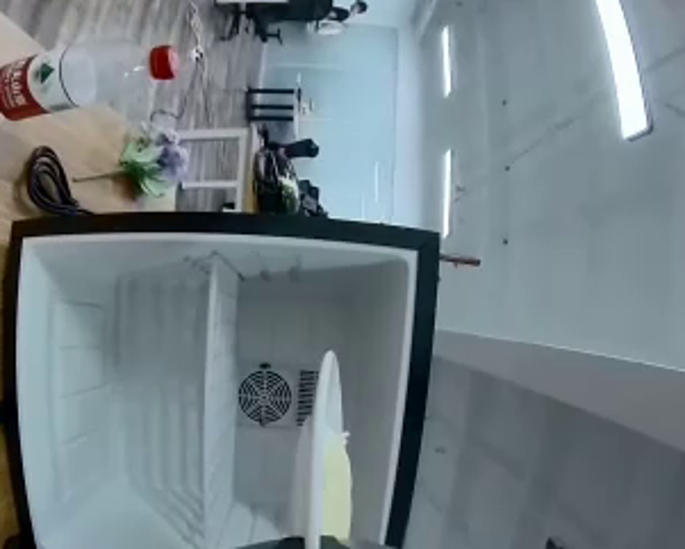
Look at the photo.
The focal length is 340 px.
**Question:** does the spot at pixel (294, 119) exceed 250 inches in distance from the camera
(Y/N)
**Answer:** N

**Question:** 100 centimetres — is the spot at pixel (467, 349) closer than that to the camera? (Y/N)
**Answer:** N

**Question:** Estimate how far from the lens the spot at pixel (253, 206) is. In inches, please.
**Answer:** 79.4 inches

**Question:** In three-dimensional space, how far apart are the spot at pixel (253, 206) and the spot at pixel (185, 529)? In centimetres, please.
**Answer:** 186.5 centimetres

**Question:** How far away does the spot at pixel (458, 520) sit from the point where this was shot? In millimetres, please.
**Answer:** 3654 millimetres

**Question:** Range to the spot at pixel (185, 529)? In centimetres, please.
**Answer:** 32.7 centimetres

